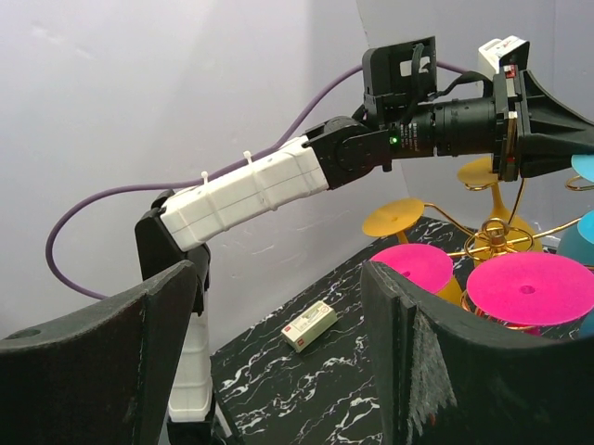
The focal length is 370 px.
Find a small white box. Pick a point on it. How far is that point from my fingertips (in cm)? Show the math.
Where the fingertips would meet: pixel (277, 267), depth ≈ 14.9 cm
Small white box: pixel (310, 324), depth ≈ 76.1 cm
Forward = object depth - fingertip depth = 76.1 - 14.9 = 61.2 cm
Right of the fingertips ≈ 3.5 cm
Down from the fingertips ≈ 18.9 cm
Distance = sqrt(forward^2 + right^2 + down^2) = sqrt(61.2^2 + 3.5^2 + 18.9^2) = 64.1 cm
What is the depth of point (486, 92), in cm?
38.0
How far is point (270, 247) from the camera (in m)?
0.909
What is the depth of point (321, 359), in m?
0.714
